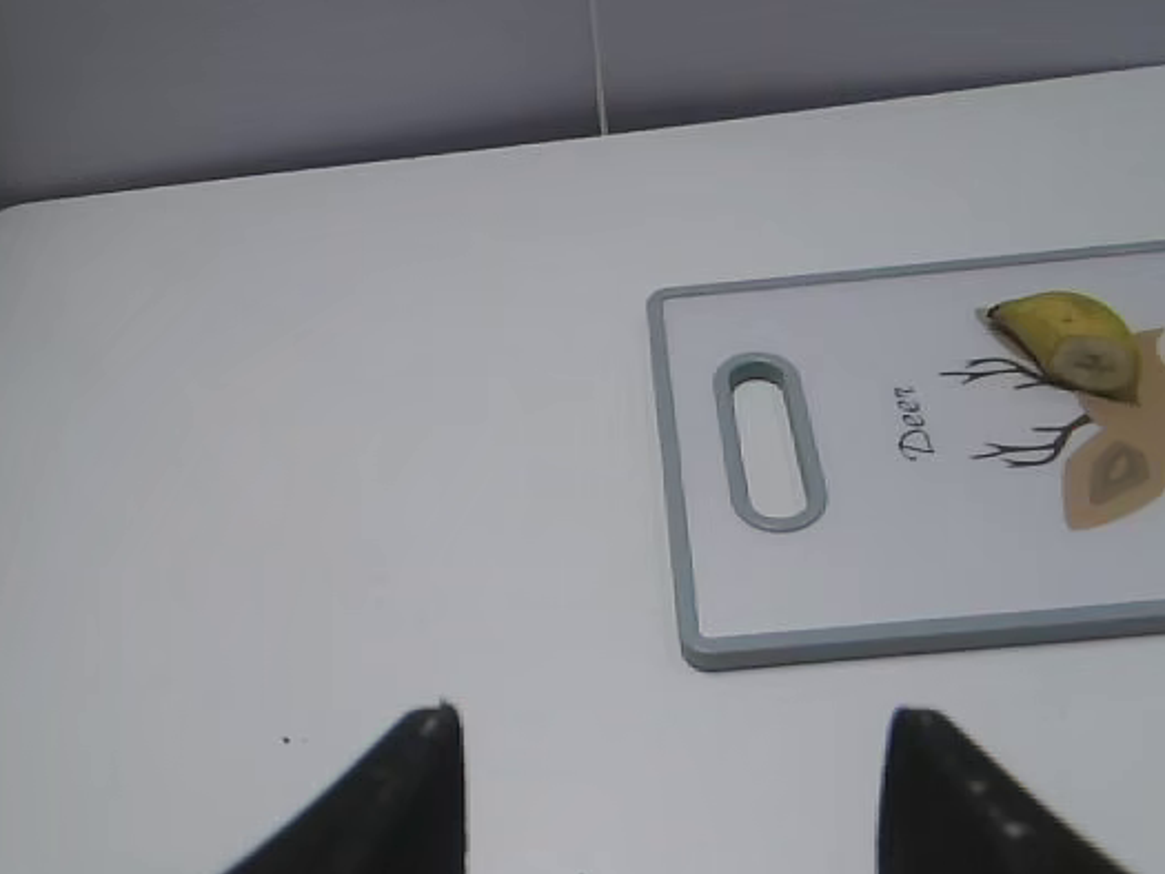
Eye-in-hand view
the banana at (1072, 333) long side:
0.063 m
